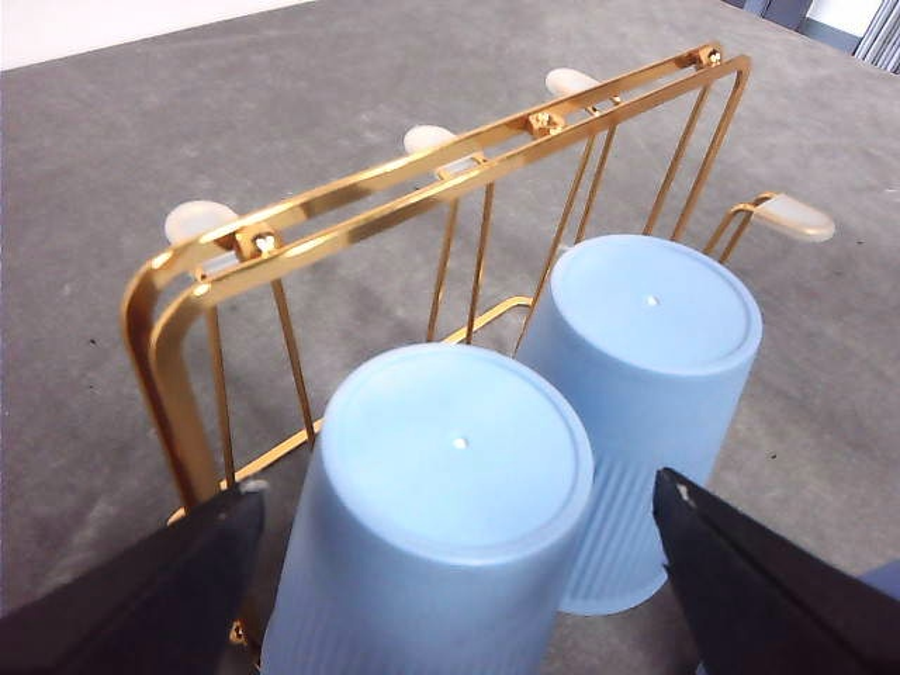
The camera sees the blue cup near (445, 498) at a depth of 4.8 inches.
